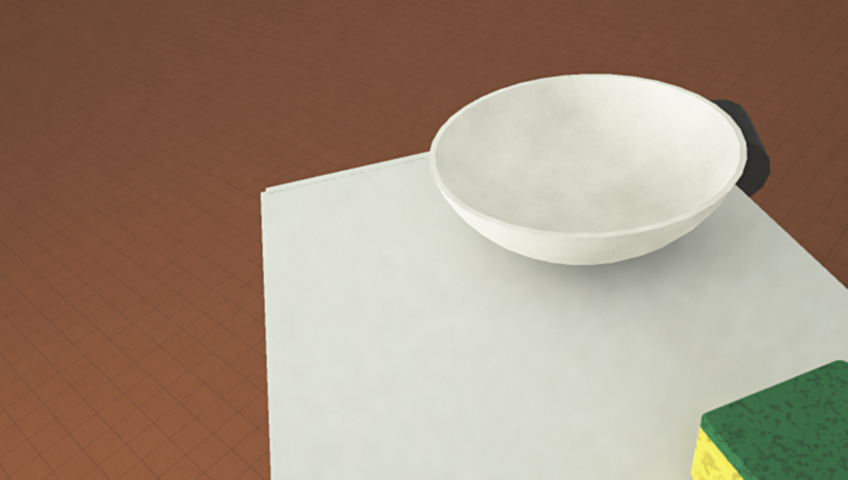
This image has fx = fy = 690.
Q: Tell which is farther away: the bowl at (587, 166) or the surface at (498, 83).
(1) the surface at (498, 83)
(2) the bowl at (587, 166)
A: (1)
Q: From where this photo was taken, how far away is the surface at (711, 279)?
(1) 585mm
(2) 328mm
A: (2)
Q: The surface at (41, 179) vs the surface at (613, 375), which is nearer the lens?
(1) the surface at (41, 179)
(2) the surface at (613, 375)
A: (2)
